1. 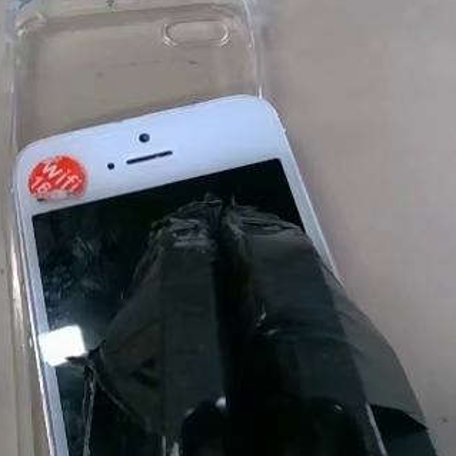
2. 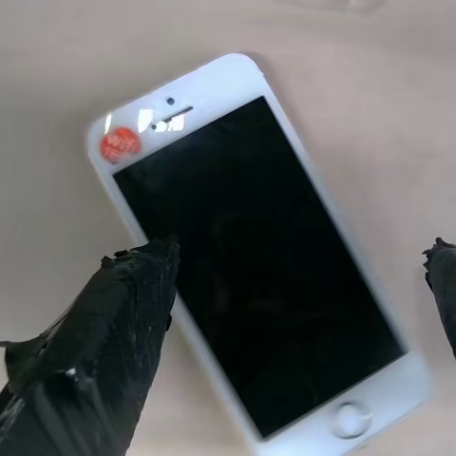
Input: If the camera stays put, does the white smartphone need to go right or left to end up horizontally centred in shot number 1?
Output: right
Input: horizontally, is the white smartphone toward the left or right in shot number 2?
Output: right
